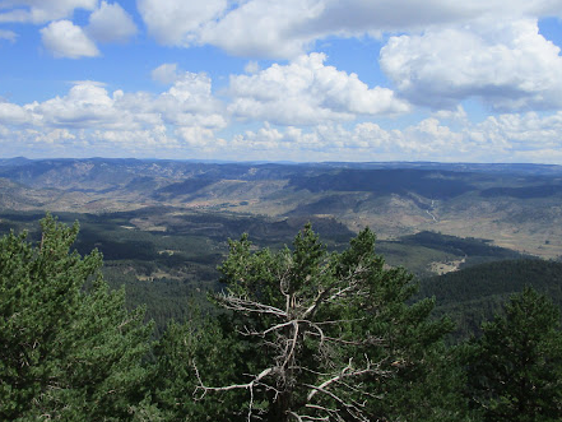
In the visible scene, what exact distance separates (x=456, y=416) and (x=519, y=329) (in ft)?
21.0

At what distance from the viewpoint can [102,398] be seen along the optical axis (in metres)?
21.2

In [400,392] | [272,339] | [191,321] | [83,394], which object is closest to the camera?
[272,339]

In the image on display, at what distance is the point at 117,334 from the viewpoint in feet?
78.4

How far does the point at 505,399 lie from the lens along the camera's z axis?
86.8ft

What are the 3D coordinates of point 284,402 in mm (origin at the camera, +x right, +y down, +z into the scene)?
(64, 4971, 11707)

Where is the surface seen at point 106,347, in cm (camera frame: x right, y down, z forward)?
(-820, 641, 2034)

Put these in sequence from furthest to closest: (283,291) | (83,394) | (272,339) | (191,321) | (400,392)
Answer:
(191,321), (400,392), (83,394), (272,339), (283,291)

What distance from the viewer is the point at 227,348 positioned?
59.8 feet

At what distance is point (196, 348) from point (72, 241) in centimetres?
1051

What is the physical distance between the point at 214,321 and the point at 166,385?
8313 mm

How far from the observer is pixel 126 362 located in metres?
23.4

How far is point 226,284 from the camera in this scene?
18.5m

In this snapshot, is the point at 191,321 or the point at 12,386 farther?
the point at 191,321

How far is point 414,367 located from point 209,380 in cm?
1370

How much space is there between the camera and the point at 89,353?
1932cm

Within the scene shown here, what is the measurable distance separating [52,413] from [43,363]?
2.19m

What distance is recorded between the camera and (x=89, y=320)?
20301 mm

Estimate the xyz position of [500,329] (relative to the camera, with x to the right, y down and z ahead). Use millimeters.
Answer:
(12986, 7082, 27778)

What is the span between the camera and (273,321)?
15.0m

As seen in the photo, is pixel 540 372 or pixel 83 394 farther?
pixel 540 372

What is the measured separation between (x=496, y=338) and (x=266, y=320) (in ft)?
63.4

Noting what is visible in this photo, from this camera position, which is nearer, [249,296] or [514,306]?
[249,296]
